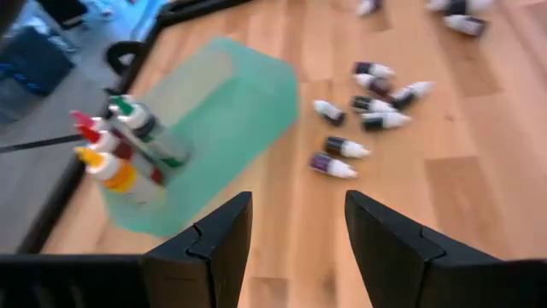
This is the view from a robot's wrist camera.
- A person stands across from the camera looking straight at it. To that person, is the yellow bottle @ (111, 169) on the right or left side of the narrow white cap @ (340, 170)?
= right
- Would moving the narrow white cap @ (340, 170) a bit to the right, as the camera sees it, bring it sideways closer to the yellow bottle @ (111, 169)?
= no
